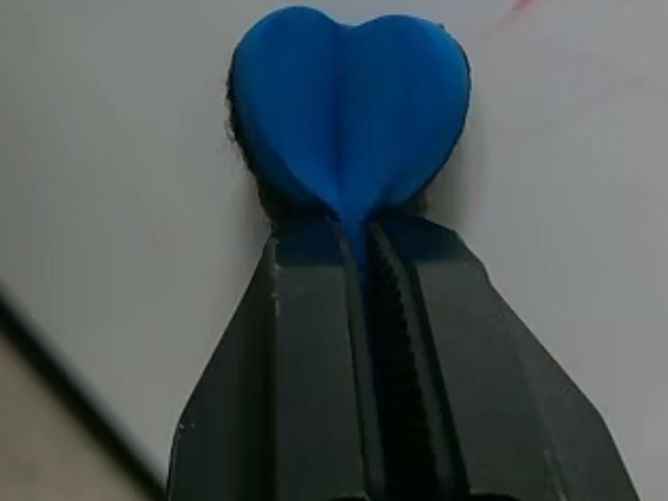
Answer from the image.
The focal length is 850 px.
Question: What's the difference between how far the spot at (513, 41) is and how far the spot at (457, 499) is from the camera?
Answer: 2 inches

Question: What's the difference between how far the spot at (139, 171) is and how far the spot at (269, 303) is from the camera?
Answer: 2 inches

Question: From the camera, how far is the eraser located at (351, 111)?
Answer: 4 inches

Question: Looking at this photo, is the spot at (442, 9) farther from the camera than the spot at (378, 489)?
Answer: yes

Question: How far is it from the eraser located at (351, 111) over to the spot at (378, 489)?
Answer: 2 inches

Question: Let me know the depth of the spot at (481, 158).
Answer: 5 inches

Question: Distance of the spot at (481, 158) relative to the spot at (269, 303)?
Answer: 2 inches

